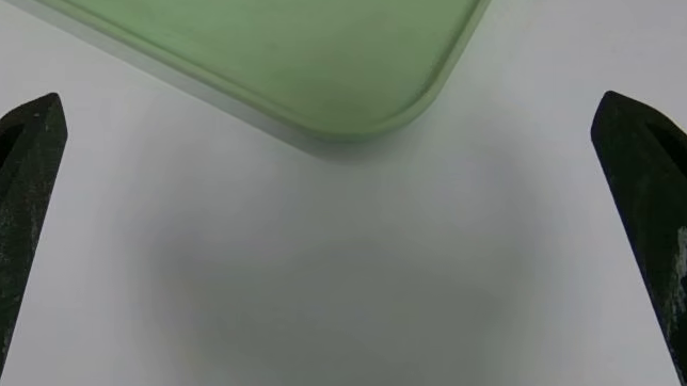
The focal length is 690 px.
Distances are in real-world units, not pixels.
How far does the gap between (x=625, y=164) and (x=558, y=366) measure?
11.1 centimetres

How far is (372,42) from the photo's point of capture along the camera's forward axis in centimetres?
24.1

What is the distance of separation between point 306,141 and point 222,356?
75mm

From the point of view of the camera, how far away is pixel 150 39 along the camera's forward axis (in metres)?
0.249

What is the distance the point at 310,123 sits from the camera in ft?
0.758

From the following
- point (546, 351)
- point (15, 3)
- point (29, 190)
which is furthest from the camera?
point (15, 3)

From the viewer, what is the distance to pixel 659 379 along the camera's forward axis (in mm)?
206

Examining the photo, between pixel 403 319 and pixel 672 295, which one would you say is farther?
pixel 403 319

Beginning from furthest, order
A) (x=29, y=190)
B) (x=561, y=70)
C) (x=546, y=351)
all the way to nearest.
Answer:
(x=561, y=70), (x=546, y=351), (x=29, y=190)

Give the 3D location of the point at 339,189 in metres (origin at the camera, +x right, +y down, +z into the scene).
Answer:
(-0.002, -0.001, 0.229)

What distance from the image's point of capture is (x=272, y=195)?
0.754 feet

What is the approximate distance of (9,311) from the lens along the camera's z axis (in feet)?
0.303

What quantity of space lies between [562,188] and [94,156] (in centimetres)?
15.7

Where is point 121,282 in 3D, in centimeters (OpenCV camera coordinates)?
(-7.4, 2.9, 22.5)

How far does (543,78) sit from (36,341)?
188 mm

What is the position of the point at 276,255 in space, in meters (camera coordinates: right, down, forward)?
(-0.022, 0.020, 0.224)

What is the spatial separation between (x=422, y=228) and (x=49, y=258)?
125 mm

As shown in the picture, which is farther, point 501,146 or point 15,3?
point 15,3

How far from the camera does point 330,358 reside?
213 millimetres

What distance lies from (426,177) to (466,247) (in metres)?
0.026

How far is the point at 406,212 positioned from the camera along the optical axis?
0.738 ft

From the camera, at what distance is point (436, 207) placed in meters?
0.225

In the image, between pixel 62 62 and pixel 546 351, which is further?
pixel 62 62
